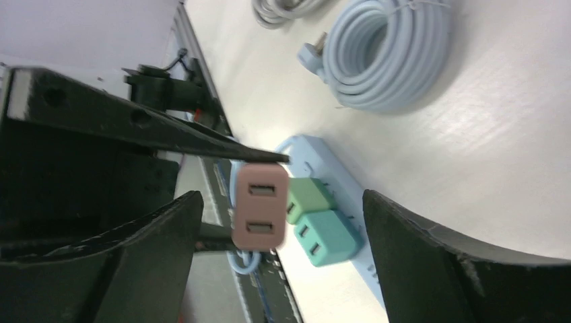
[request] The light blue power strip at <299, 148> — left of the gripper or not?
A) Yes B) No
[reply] B
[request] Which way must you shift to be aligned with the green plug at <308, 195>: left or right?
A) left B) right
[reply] B
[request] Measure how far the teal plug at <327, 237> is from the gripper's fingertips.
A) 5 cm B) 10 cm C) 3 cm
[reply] B
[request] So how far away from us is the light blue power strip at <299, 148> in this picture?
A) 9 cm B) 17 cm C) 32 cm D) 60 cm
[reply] C
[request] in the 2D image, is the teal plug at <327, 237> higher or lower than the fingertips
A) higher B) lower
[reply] B
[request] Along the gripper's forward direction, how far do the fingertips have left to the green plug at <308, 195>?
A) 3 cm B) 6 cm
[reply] B
